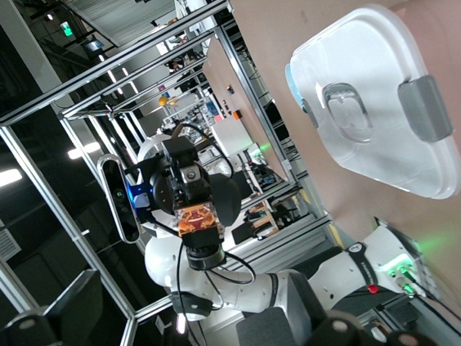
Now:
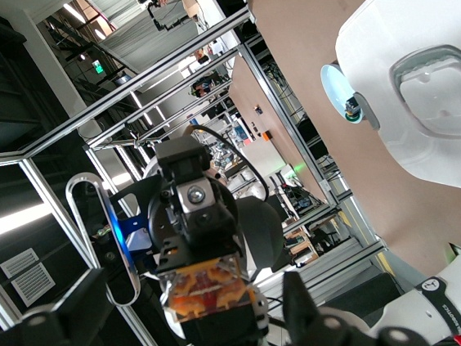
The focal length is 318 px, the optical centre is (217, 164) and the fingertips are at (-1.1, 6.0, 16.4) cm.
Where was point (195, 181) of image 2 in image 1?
[190, 166]
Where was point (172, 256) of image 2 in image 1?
[180, 203]
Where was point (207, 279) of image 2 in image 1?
[196, 214]
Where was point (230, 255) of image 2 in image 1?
[208, 203]
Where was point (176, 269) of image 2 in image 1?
[183, 208]
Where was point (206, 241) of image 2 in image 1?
[197, 197]
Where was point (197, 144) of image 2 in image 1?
[189, 141]
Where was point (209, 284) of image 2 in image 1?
[197, 216]
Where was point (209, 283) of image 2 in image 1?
[197, 216]
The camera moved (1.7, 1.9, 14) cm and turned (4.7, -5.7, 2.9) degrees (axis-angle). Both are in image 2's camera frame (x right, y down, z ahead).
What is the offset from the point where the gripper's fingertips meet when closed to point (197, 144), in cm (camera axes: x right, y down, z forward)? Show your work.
Match in image 1: (189, 141)
Lens distortion: small
With the camera's turn undone = (189, 141) rotated by (-4.7, 5.7, -2.9) degrees = (220, 168)
Shift in y = 168 - 144 = 24 px
Pixels from centre = 168 - 164 = 4 px
Depth = (focal length * move down - pixels from centre * move ahead) / shift = (318 * 1.9 - 4 * 14) / 24 = (604.2 - 56) / 24 = 548.2 / 24 = 22.8 cm
Right of the camera = (x - centre x) * depth / focal length = (197 - 217) * 22.8 / 318 = -1.4 cm
Down from the camera = (y - centre y) * depth / focal length = (144 - 164) * 22.8 / 318 = -1.4 cm
Offset = (right, down, depth) - fingertips = (-1.4, -1.4, 22.8) - (-1.1, 6.0, 16.4) = (-0.3, -7.4, 6.4) cm
Between the fingers? no
